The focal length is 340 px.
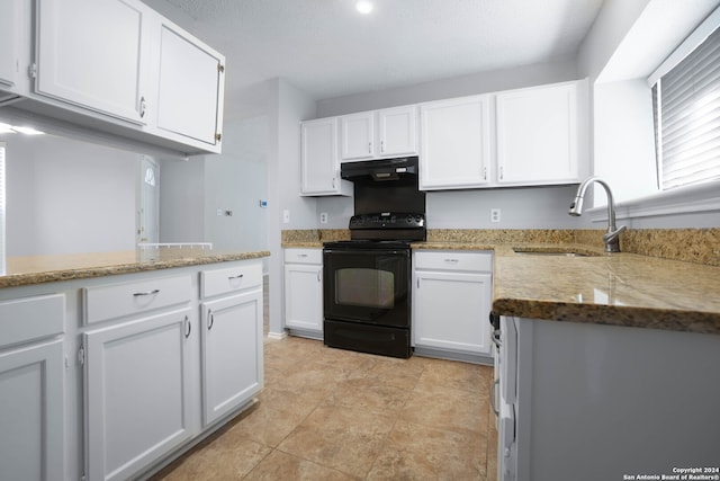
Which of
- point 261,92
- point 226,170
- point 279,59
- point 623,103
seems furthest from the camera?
point 226,170

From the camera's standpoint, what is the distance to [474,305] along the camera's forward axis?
2.44 meters

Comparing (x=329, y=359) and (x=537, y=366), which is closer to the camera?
(x=537, y=366)

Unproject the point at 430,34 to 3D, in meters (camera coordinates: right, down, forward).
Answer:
(0.49, -1.44, 2.35)

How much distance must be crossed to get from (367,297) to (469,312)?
776mm

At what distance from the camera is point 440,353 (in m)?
2.59

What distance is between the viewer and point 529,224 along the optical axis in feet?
9.33

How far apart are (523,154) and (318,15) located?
176 cm

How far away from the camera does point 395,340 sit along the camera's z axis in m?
2.58

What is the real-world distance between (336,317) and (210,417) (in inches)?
53.6

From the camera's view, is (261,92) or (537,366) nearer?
(537,366)

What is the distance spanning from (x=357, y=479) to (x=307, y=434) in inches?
14.8

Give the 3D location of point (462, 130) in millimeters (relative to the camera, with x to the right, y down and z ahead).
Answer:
(833, -892, 2721)

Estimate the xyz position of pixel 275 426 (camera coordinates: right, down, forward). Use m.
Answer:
(-0.42, 0.92, 1.67)

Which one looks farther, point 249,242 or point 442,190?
point 249,242

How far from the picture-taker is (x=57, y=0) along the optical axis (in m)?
1.21

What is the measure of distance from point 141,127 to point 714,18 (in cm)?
260

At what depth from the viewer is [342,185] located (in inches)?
125

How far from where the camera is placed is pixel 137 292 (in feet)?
3.95

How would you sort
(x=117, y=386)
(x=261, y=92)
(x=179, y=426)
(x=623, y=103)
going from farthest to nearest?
1. (x=261, y=92)
2. (x=623, y=103)
3. (x=179, y=426)
4. (x=117, y=386)

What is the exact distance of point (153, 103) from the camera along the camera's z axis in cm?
157

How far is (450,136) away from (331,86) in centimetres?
128

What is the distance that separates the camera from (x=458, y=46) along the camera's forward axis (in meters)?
2.51
